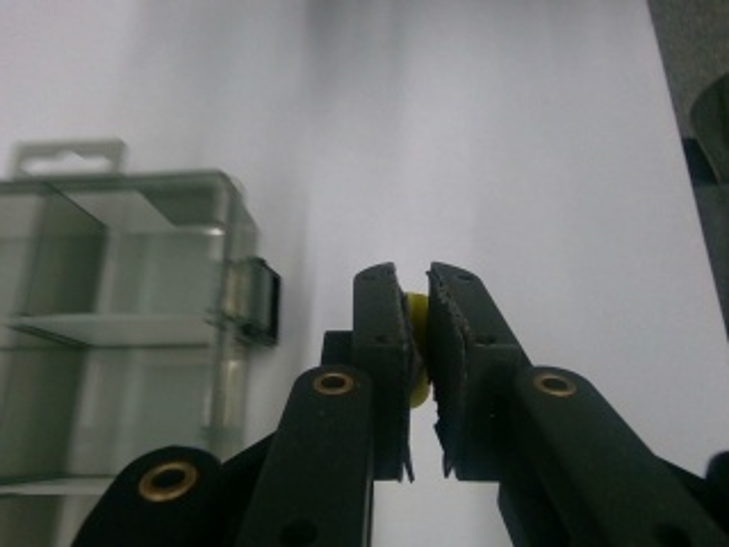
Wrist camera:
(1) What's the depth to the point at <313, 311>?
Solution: 0.191 meters
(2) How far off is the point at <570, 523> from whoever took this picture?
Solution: 0.051 meters
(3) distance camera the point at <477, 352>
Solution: 0.076 meters
